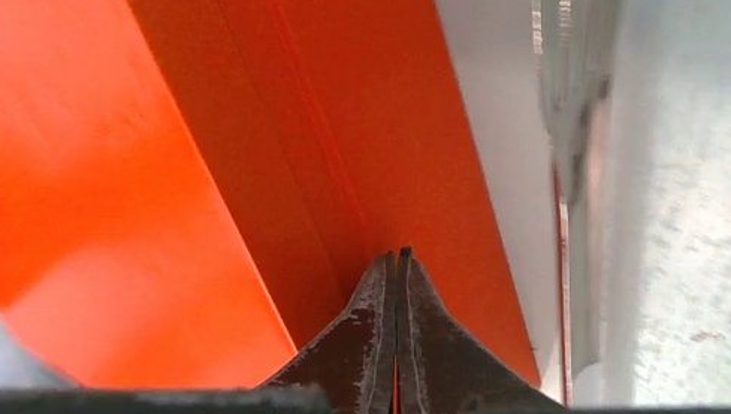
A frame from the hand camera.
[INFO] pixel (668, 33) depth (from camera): 5 in
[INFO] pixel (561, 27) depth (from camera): 6 in
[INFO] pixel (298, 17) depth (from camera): 5 in
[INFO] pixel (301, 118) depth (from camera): 5 in
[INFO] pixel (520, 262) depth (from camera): 8 in
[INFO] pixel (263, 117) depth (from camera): 5 in
